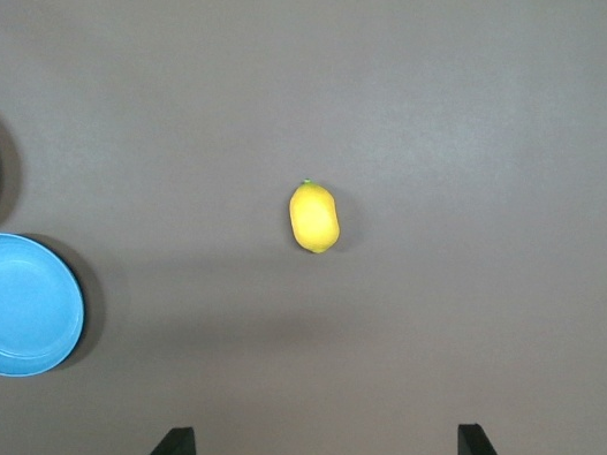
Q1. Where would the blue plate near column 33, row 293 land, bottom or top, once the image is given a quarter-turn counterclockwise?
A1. Bottom.

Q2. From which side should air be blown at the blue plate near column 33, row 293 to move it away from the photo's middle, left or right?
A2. Right.

